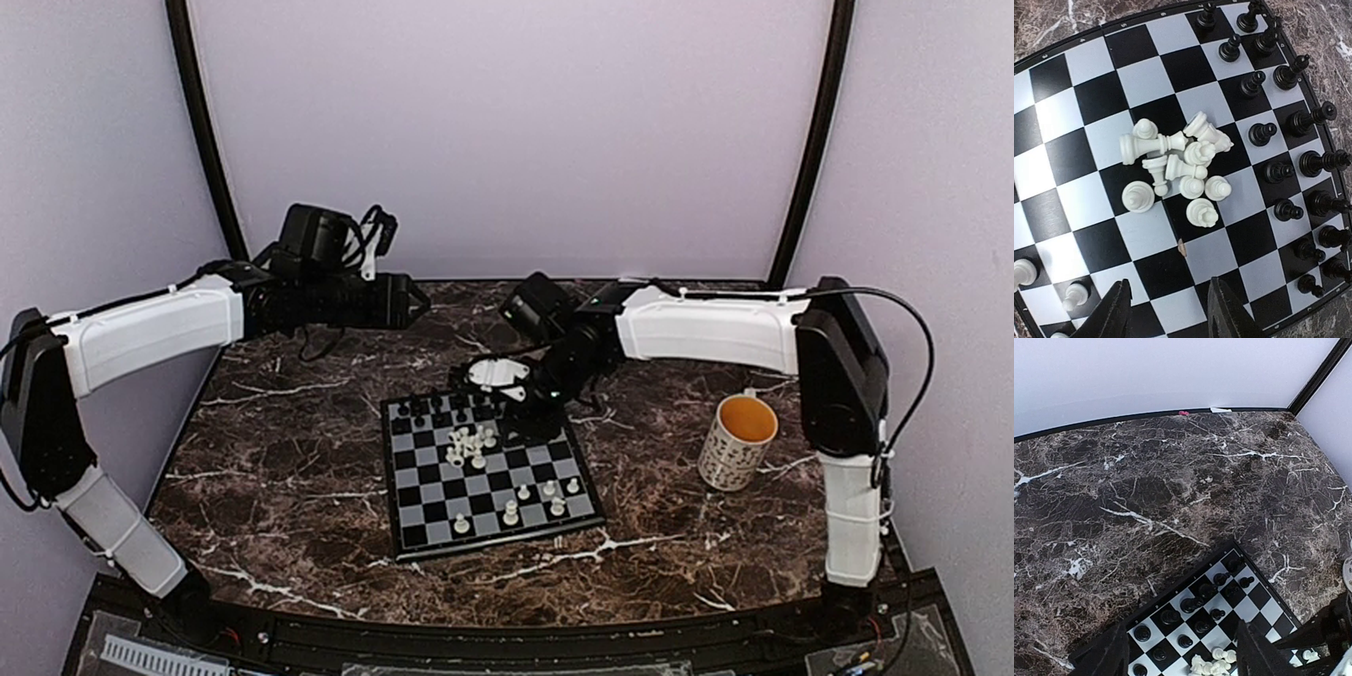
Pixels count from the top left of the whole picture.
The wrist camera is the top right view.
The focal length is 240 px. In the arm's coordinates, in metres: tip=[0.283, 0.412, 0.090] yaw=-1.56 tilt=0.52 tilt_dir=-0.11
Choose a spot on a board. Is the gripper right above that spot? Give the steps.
Board: pixel (1056, 108)
Going straight down, the gripper lands at: (1163, 255)
Error right in the picture ≈ -0.075 m
Error up in the picture ≈ 0.099 m
Picture right, in the arm's axes = (cos(yaw), sin(yaw)) = (cos(-1.56), sin(-1.56)) = (0.011, -1.000)
Picture up, in the arm's axes = (-sin(yaw), cos(yaw)) = (1.000, 0.011)
Move = error right × picture right + error up × picture up = -0.075 × (0.011, -1.000) + 0.099 × (1.000, 0.011) = (0.098, 0.076) m
Target = tip + move = (0.283, 0.412) + (0.098, 0.076) = (0.381, 0.488) m
Length of the move = √(0.098² + 0.076²) = 0.124 m
Lined up (within 0.02 m)? 0.124 ≥ 0.02, so no
